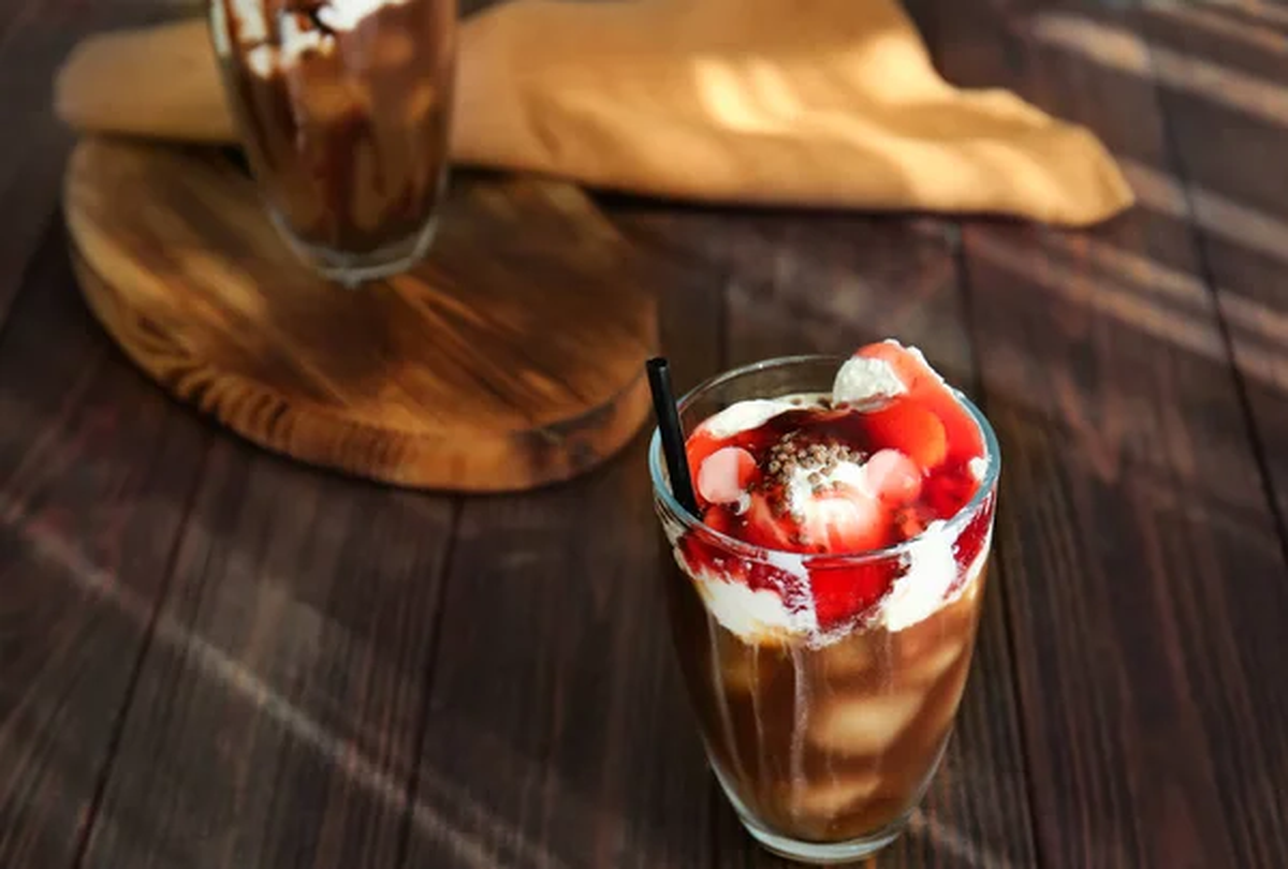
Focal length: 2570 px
Work out whether the round wooden cutting board or the strawberry piece at (930,398) is the more distant one. -> the round wooden cutting board
Depth estimate for the dessert in glass at (829,586), please. Round it. -> approx. 61 cm
Before I pick it up, is the dessert in glass at (829,586) wider than 6 cm? -> yep
